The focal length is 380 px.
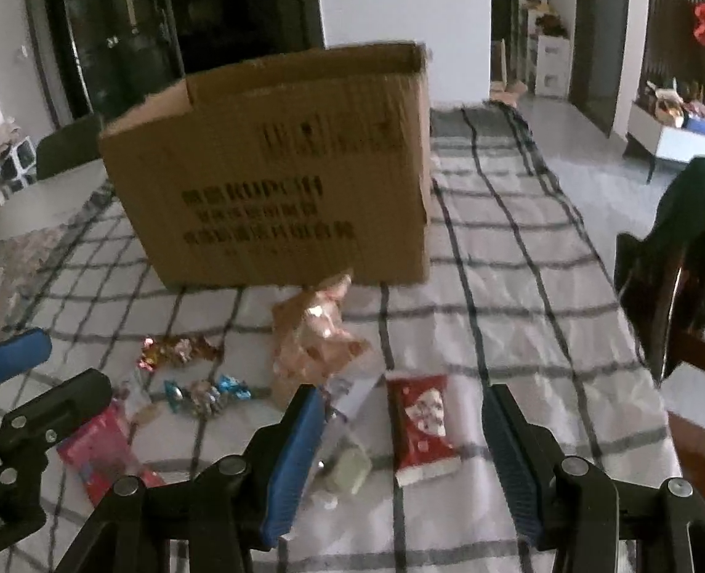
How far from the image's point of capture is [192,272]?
297mm

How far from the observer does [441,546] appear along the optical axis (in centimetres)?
14.6

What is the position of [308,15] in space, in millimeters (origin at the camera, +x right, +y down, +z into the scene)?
(-191, -966, 1105)

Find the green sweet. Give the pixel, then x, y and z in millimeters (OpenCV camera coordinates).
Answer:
(351, 467), at (-2, 91, 177)

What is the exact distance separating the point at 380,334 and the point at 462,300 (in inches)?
2.47

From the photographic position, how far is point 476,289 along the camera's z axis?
0.264m

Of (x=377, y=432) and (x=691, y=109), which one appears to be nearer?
(x=377, y=432)

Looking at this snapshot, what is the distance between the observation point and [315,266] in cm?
27.4

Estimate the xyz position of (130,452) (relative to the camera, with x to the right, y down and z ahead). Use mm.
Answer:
(-145, 103, 195)

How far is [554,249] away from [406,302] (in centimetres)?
13.4

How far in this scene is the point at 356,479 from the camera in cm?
17.2

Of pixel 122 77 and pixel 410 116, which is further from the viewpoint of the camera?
pixel 122 77

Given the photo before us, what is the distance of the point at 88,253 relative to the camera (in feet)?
1.326

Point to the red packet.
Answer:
(422,427)

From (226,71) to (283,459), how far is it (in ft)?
1.139

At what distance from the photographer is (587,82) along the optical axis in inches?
96.57

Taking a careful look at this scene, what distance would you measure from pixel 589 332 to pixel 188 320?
298mm

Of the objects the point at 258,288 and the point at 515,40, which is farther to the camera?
the point at 515,40

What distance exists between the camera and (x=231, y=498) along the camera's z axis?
0.068 metres
